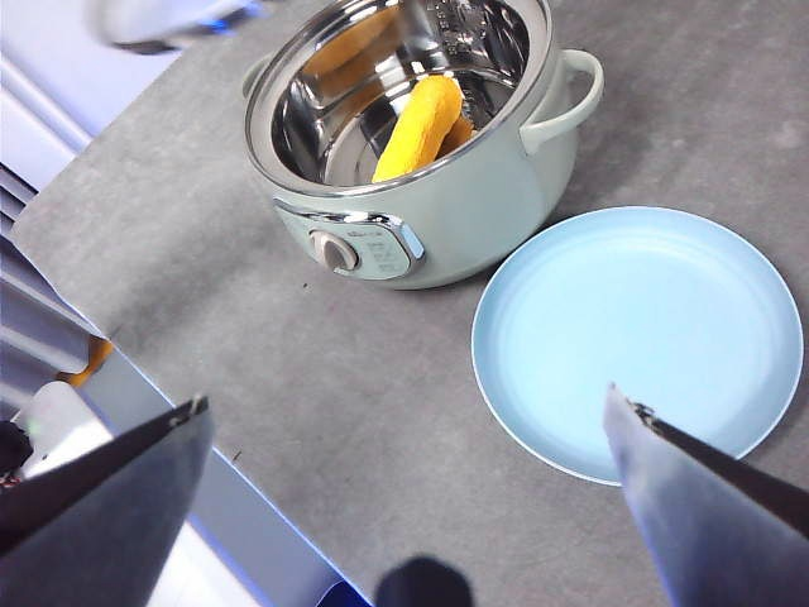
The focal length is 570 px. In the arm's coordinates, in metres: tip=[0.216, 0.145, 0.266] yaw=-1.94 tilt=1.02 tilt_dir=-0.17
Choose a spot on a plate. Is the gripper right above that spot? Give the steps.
Plate: at (638, 334)
Going straight down, the gripper lands at: (538, 591)
Gap right in the image ≈ 0.086 m
Gap up in the image ≈ 0.150 m
Image right, in the arm's axes = (cos(yaw), sin(yaw)) = (cos(-1.94), sin(-1.94)) = (-0.361, -0.933)
Image up, in the arm's axes = (-sin(yaw), cos(yaw)) = (0.933, -0.361)
Move = gap right × image right + gap up × image up = 0.086 × (-0.361, -0.933) + 0.150 × (0.933, -0.361) = (0.109, -0.134) m
Target = tip + move = (0.216, 0.145) + (0.109, -0.134) = (0.325, 0.011) m
Length of the move = √(0.109² + (-0.134)²) = 0.173 m
Lined up (within 0.02 m)? 0.173 ≥ 0.02, so no
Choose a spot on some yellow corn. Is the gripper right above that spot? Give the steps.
Yellow corn: at (424, 120)
Going straight down, the gripper lands at: (538, 591)
Gap right in the image ≈ -0.040 m
Gap up in the image ≈ 0.320 m
Image right, in the arm's axes = (cos(yaw), sin(yaw)) = (cos(-1.94), sin(-1.94)) = (-0.361, -0.933)
Image up, in the arm's axes = (-sin(yaw), cos(yaw)) = (0.933, -0.361)
Move = gap right × image right + gap up × image up = -0.040 × (-0.361, -0.933) + 0.320 × (0.933, -0.361) = (0.313, -0.078) m
Target = tip + move = (0.216, 0.145) + (0.313, -0.078) = (0.529, 0.067) m
Length of the move = √(0.313² + (-0.078)²) = 0.323 m
Lined up (within 0.02 m)? 0.323 ≥ 0.02, so no
